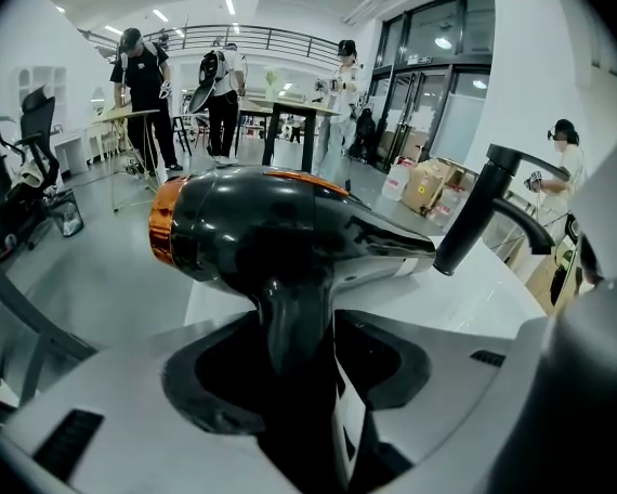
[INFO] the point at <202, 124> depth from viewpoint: 2.28 m
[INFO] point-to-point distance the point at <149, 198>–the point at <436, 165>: 3.23 m
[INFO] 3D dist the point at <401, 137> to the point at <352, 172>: 1.64 m
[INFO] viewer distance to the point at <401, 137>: 2.81 m
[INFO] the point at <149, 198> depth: 0.96 m
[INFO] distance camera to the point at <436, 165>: 1.76 m
